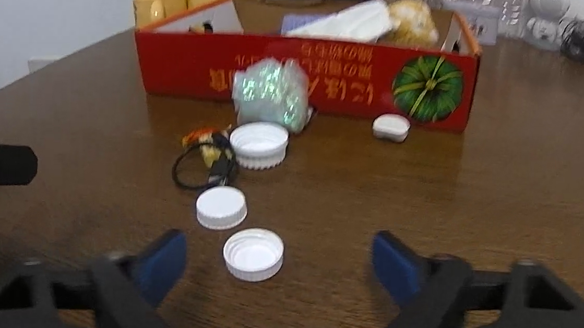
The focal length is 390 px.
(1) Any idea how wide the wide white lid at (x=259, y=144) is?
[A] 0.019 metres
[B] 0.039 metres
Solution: B
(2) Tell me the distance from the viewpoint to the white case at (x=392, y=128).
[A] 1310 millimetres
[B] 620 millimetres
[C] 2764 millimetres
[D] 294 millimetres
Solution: D
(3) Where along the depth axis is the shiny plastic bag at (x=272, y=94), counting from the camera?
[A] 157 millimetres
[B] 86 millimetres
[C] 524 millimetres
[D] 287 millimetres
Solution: D
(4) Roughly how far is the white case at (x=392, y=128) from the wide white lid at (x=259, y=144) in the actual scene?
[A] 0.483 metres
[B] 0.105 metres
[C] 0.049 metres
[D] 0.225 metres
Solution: B
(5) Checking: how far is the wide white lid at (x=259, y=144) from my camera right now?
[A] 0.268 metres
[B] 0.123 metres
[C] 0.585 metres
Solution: A
